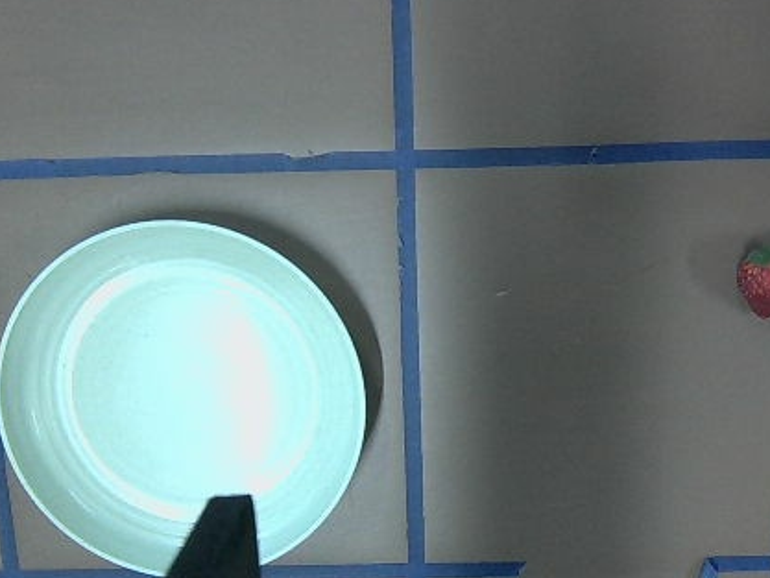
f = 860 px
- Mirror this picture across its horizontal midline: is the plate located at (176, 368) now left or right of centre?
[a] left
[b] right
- a
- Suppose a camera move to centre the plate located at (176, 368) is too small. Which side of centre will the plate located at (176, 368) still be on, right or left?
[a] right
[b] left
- b
